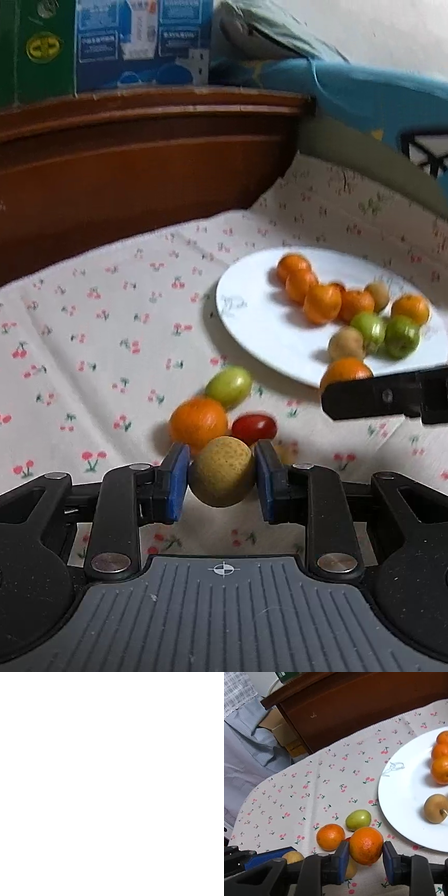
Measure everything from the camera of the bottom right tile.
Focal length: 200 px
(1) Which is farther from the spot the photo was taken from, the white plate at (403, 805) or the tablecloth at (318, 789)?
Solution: the tablecloth
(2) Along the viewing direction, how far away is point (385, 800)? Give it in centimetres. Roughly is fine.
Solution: 23 centimetres
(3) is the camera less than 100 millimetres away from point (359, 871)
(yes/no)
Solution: no
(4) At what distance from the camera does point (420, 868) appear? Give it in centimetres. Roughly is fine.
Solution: 8 centimetres
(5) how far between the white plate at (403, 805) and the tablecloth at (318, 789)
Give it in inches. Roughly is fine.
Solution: 6 inches
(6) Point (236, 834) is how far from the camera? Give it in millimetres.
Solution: 389 millimetres
